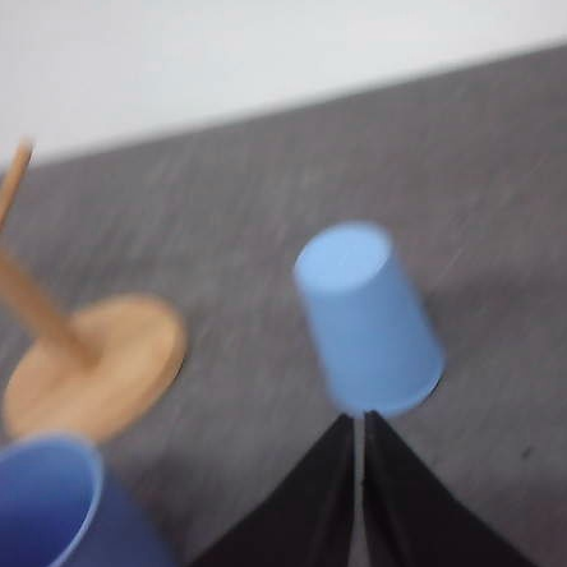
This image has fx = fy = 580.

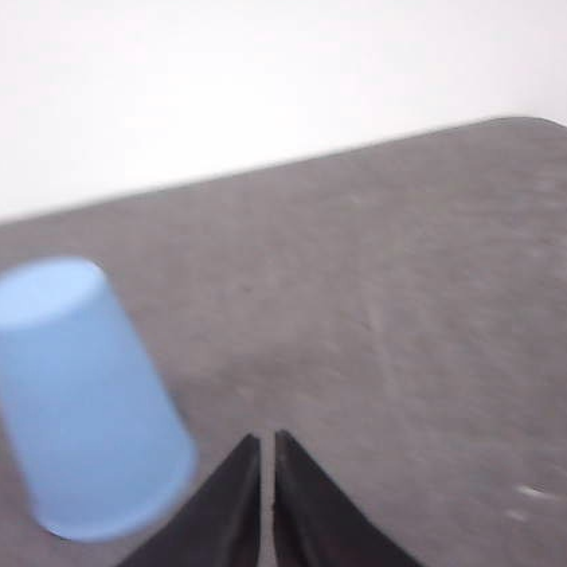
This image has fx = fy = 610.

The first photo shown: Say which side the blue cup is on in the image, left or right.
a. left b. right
b
